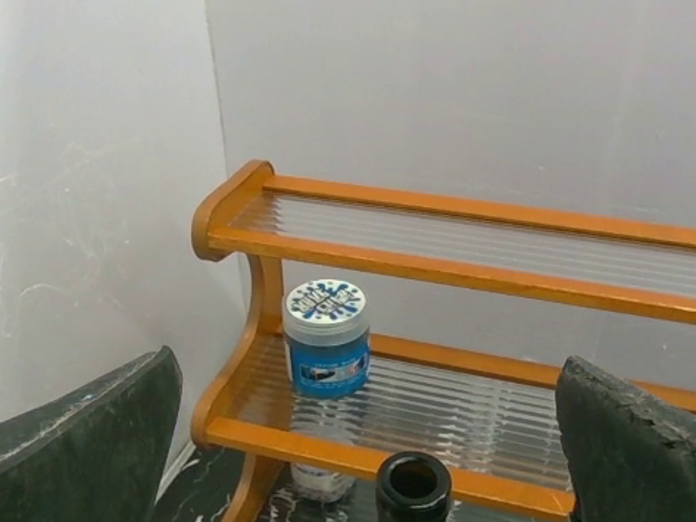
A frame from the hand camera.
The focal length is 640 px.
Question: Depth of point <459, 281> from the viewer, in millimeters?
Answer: 368 millimeters

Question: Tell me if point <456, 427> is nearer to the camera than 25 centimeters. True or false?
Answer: false

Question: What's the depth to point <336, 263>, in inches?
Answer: 15.3 inches

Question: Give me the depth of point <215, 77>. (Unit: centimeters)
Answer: 63.7 centimeters

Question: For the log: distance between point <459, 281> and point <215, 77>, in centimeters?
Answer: 38.3 centimeters

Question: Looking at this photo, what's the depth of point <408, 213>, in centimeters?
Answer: 44.2 centimeters

